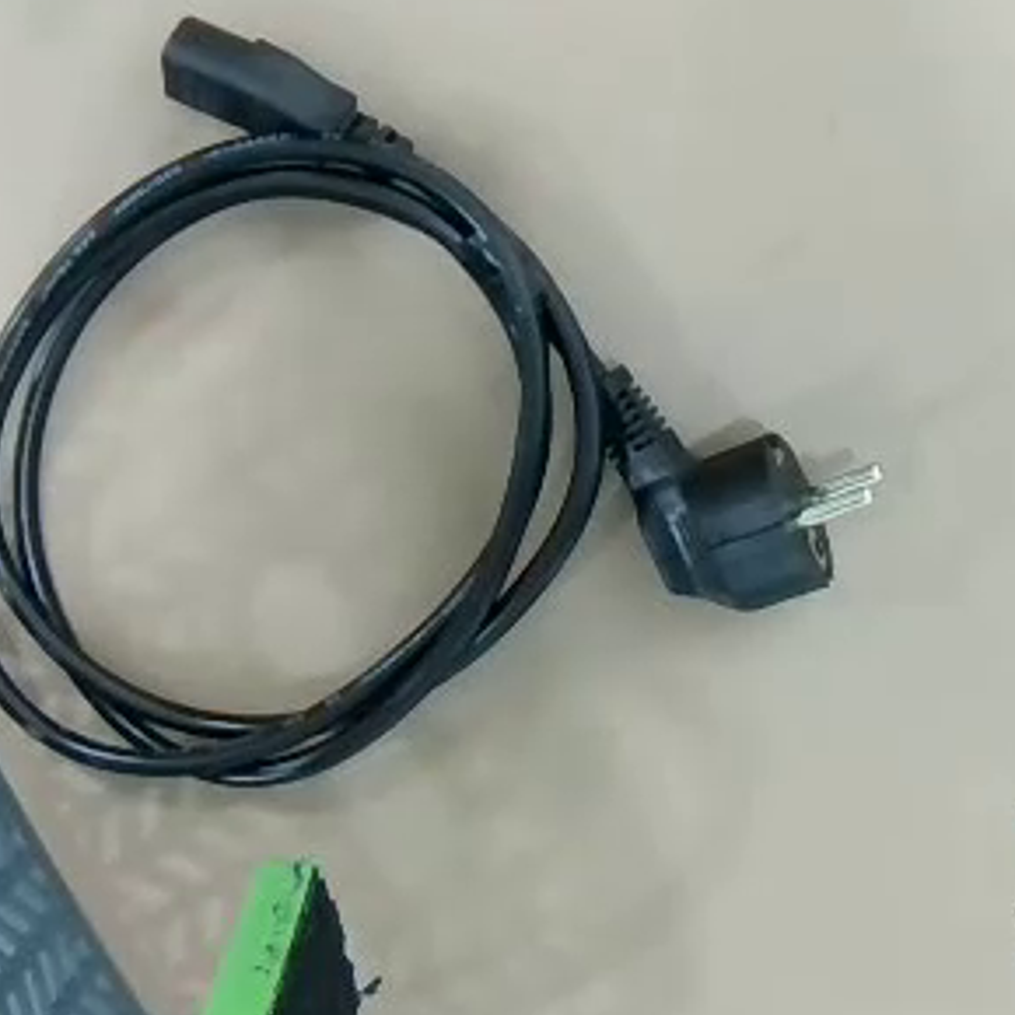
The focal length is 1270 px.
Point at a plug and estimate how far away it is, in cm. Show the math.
Position in the image: (733, 519)
Edge pixels: (679, 591), (736, 444)
Apparent size = √((736 − 679)² + (591 − 444)²) = 158 px
Real size ≈ 3.6 cm
Distance from the camera = focal length × real size / apparent size = 1270 × 3.6 / 158 = 28.9 cm
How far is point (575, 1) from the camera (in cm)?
28.8
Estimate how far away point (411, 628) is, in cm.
30.0
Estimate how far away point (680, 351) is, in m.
0.300
